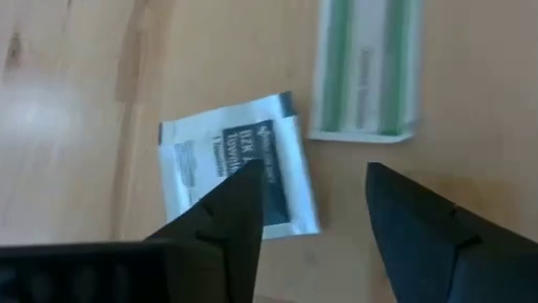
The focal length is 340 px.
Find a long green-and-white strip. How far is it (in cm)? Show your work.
Location: (368, 41)
Edges: (320, 29), (419, 35)
Size in the image = √((419 - 320)² + (35 - 29)²) = 99 px
Real size ≈ 3.5 cm
Depth = focal length · real size / size in the image = 340 · 3.5 / 99 = 12.0 cm
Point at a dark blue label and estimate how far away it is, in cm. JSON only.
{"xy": [273, 196], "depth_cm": 12.0}
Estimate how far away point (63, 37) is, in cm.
15.5
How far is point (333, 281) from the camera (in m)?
0.113
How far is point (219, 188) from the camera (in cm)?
8.4
